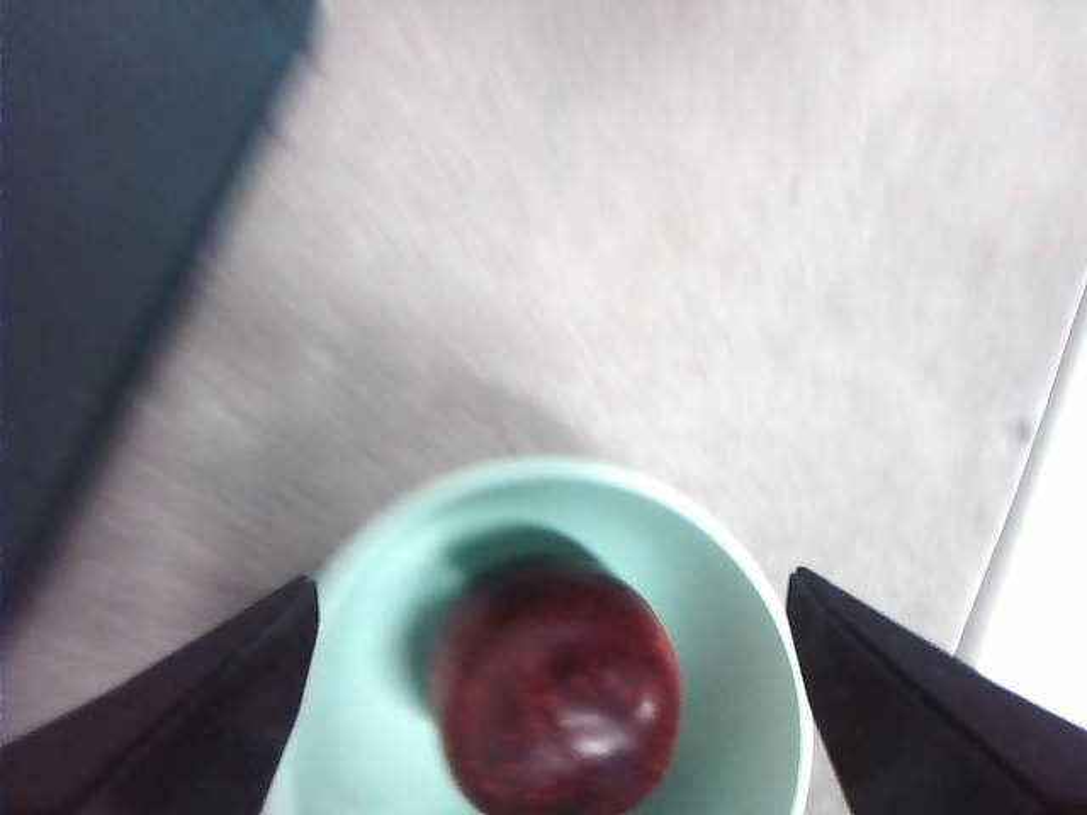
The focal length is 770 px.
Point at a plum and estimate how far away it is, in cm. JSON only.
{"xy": [552, 688], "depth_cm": 16.8}
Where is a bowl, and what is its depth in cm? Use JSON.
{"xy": [731, 595], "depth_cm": 18.8}
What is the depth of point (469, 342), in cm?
22.7
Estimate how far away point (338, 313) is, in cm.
22.1
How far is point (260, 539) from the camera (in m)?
0.214
